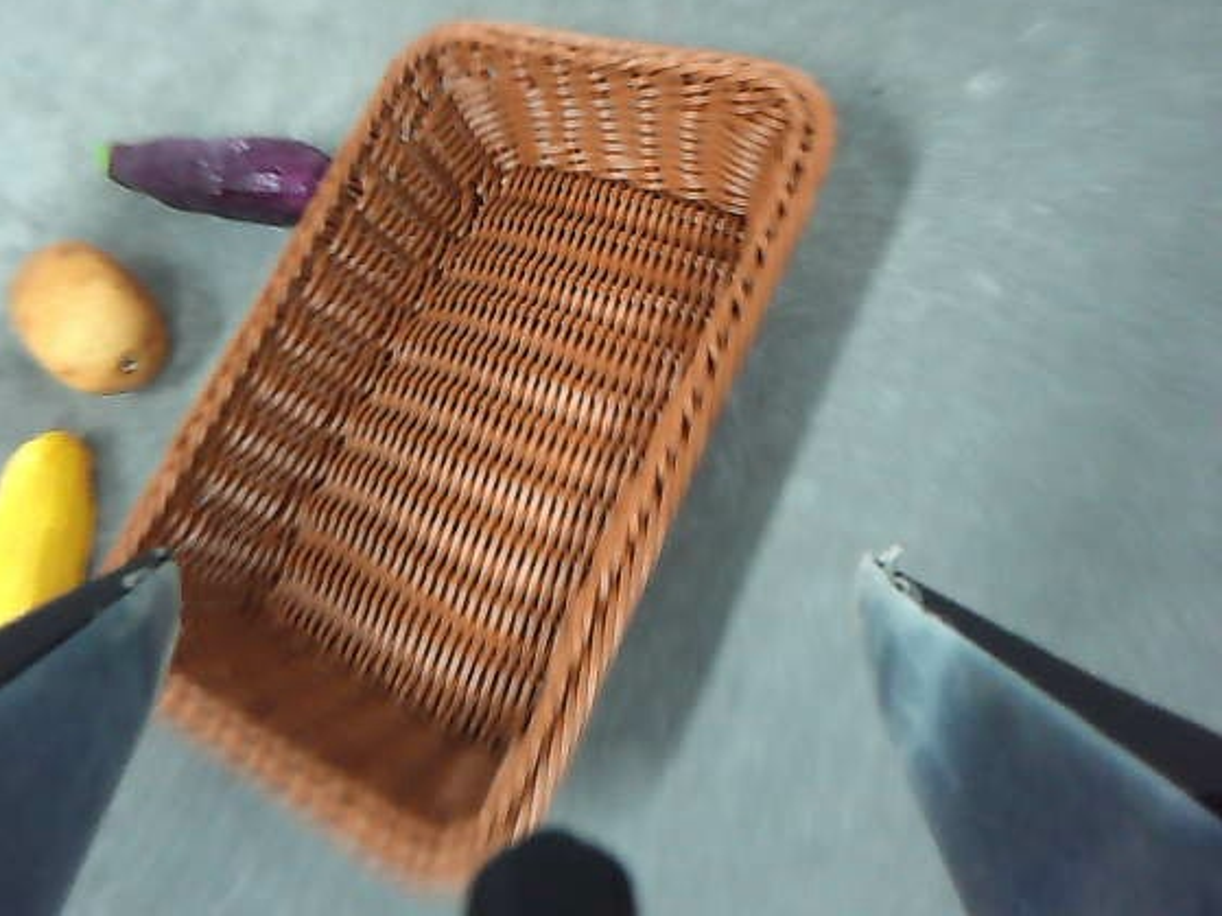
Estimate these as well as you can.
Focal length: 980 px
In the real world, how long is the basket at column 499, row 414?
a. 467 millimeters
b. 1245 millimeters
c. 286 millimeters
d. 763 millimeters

c.

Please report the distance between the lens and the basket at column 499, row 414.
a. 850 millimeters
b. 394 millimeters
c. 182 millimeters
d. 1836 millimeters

b.

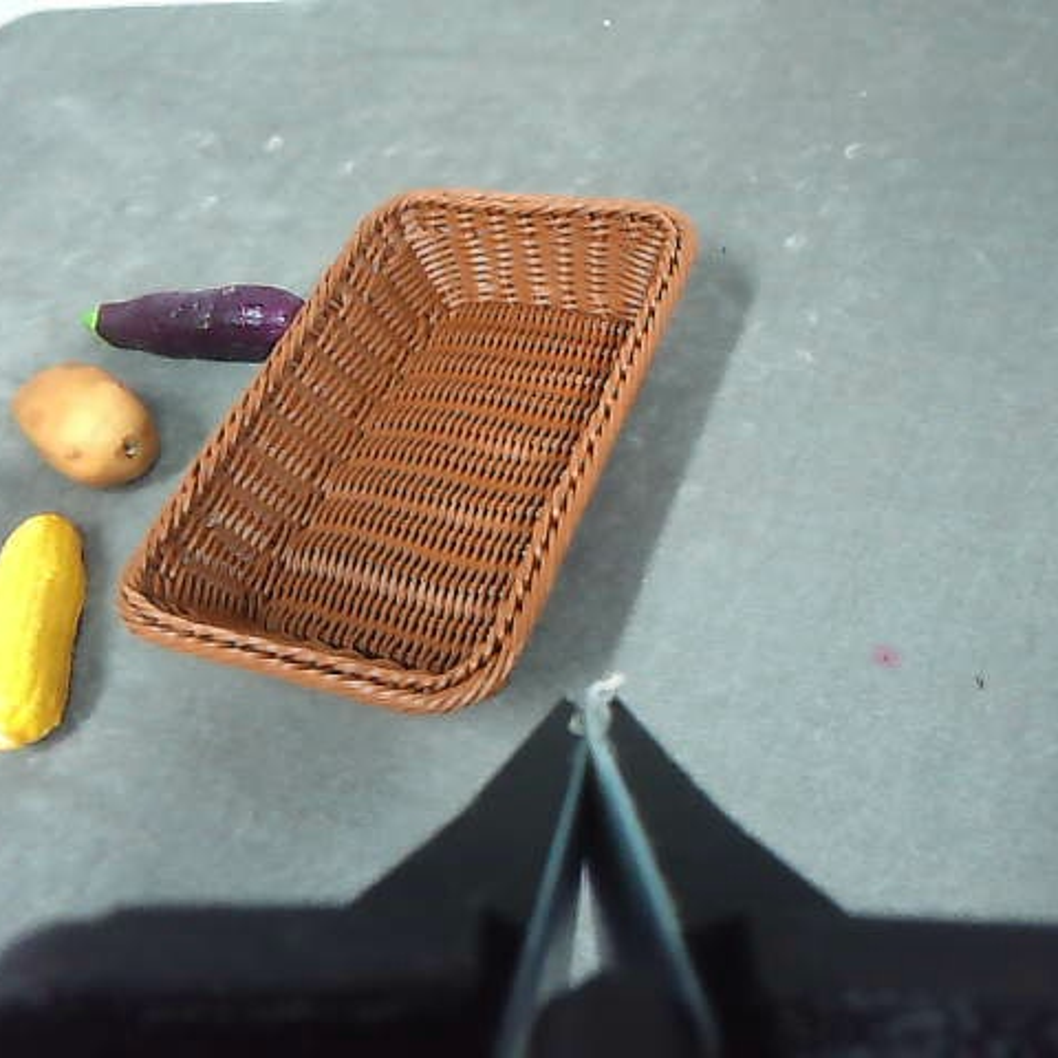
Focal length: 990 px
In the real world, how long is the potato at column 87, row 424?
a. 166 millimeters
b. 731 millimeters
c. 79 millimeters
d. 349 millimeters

c.

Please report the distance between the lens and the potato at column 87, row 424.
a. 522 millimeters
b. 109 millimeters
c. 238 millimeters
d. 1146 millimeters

a.

